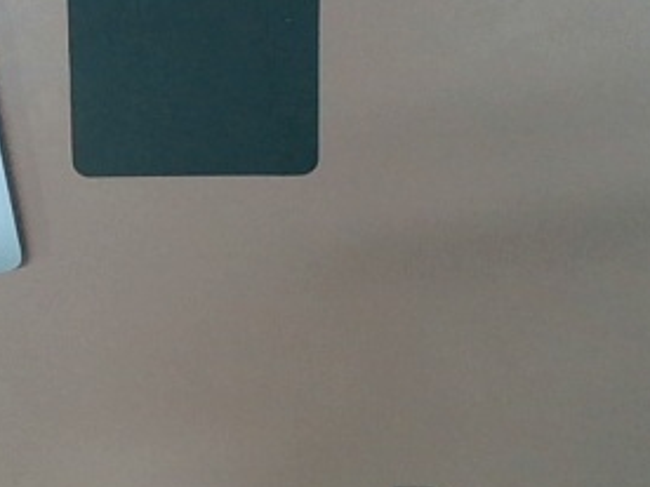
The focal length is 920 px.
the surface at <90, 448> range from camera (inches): 25.2
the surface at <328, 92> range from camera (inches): 23.9
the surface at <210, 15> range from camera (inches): 23.0
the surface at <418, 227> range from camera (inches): 24.9
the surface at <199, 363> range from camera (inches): 25.0
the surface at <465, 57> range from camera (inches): 24.1
